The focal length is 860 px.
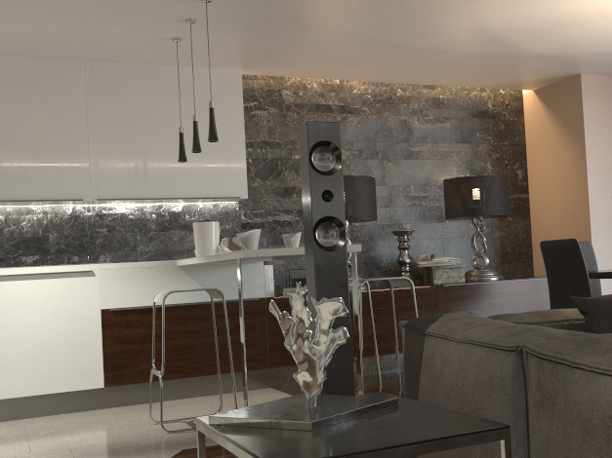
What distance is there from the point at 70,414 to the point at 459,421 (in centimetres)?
495

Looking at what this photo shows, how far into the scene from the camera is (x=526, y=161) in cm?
827

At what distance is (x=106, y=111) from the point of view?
22.1ft

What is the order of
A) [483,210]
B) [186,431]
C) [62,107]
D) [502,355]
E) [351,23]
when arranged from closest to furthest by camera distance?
1. [502,355]
2. [186,431]
3. [351,23]
4. [62,107]
5. [483,210]

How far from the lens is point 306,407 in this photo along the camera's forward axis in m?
1.87

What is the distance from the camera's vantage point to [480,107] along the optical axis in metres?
8.14

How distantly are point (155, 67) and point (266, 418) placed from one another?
5.43 meters

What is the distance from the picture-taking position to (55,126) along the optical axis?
6.62m

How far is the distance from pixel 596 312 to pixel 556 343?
3.27 feet

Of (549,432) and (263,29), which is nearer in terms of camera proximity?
(549,432)

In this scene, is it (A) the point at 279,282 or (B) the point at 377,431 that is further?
(A) the point at 279,282

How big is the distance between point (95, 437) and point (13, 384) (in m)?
1.17

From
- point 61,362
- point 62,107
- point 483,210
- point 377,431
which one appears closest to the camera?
point 377,431

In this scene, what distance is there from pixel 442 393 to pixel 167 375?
4316mm

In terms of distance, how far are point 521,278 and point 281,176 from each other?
230cm

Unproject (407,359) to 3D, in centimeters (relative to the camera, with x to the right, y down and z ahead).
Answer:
(32, 42, 276)

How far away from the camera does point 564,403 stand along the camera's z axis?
1599 mm

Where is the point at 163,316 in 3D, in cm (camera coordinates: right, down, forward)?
(-79, 50, 513)

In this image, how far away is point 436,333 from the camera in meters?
2.52

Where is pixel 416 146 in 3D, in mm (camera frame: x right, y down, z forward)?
(1009, -763, 7899)

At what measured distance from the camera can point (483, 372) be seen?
2062 mm

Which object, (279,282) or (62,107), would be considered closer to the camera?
(62,107)

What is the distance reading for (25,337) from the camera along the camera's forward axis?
6.14 metres
